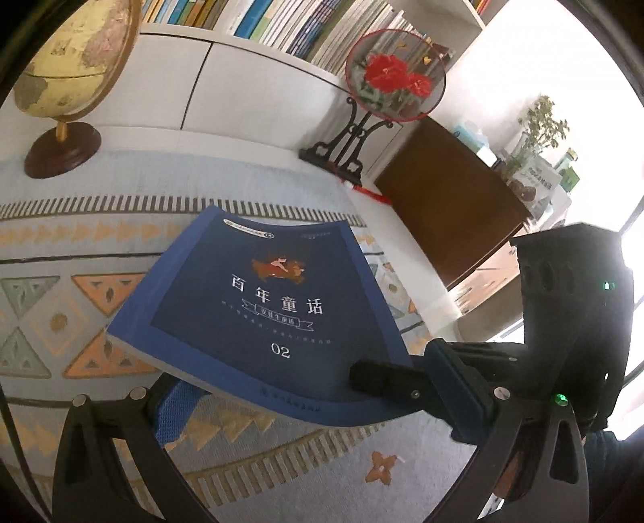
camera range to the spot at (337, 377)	13.1 cm.
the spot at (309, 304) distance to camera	17.9 cm.
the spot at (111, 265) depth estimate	16.1 cm.
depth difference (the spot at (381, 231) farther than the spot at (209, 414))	31.4 cm.
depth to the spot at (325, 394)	11.9 cm.
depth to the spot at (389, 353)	14.5 cm.
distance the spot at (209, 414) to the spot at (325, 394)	9.2 cm.
